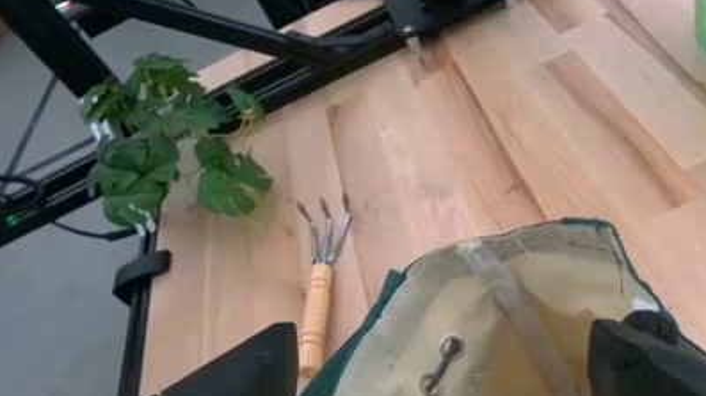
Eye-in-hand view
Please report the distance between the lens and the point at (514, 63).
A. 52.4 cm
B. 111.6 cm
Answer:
A
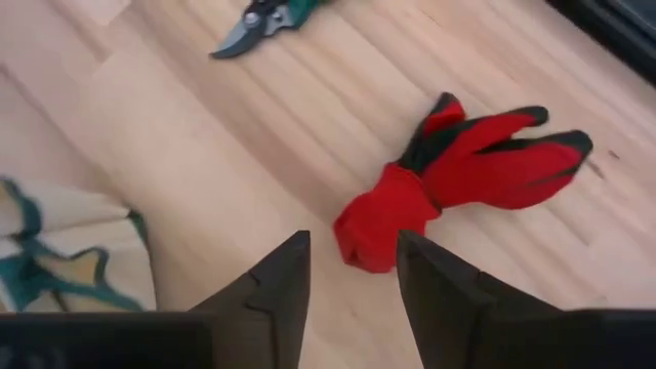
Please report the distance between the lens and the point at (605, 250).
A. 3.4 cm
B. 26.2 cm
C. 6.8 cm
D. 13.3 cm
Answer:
B
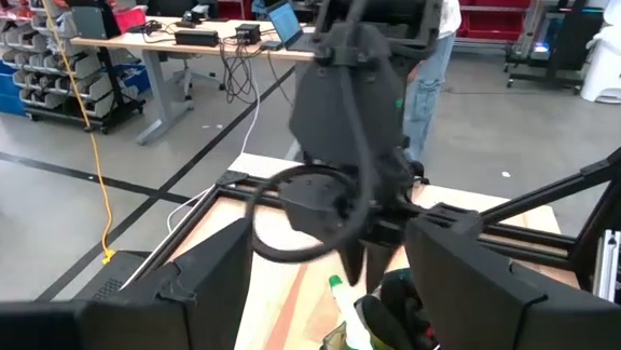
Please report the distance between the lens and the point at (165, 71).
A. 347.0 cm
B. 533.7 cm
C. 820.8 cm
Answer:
A
